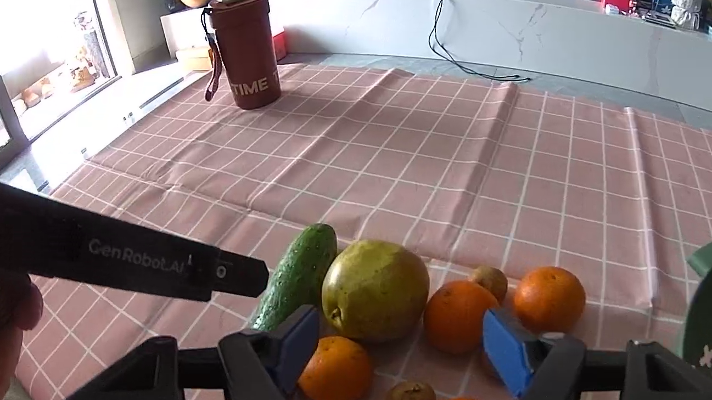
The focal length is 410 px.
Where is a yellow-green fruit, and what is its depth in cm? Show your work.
Position in the image: (376, 286)
Endpoints: (323, 282), (427, 299)
Span in the image = sqrt((427 - 323)^2 + (299 - 282)^2) = 105 px
Actual span: about 6.1 cm
Depth = focal length * actual span / span in the image = 410 * 6.1 / 105 = 23.8 cm
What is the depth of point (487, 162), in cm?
40.1
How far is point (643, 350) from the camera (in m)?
0.078
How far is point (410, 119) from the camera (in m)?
0.479
